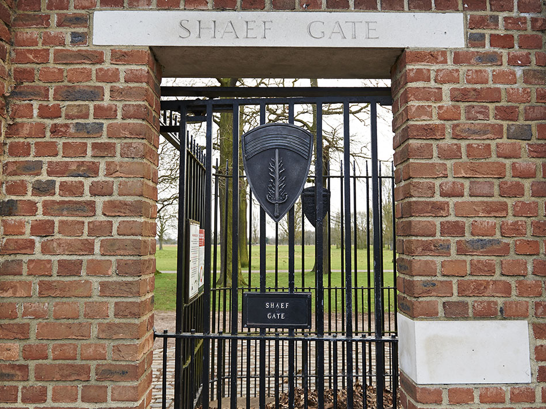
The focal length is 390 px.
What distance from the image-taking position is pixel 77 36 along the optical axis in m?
2.30

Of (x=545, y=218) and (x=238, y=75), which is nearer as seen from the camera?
(x=545, y=218)

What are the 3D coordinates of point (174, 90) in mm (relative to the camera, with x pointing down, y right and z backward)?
(-777, -671, -2662)

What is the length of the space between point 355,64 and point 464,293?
60.8 inches

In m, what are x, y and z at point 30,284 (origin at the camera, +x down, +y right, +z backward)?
(0.45, -1.35, -2.18)

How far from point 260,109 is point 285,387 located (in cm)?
420

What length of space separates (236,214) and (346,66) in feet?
3.98

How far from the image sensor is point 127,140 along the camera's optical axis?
7.36 feet

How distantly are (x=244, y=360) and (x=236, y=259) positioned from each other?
490cm

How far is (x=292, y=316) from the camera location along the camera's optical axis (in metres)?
2.35

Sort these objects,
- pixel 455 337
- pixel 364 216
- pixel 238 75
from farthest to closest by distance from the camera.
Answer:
1. pixel 364 216
2. pixel 238 75
3. pixel 455 337

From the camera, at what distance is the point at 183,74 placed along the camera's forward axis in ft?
8.91

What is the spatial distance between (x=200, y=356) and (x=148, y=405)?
1.98 meters

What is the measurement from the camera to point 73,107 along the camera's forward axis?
226cm

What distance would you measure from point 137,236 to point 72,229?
1.21ft

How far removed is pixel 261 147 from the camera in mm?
2490

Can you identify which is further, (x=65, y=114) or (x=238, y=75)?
(x=238, y=75)

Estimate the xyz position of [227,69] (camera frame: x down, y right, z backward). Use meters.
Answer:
(-0.91, -0.31, -2.63)

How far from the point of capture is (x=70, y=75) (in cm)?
228

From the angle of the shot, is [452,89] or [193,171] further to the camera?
[193,171]

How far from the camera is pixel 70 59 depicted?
2.29 m

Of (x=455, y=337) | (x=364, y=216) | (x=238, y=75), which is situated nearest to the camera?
(x=455, y=337)

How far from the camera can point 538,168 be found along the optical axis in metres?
2.21
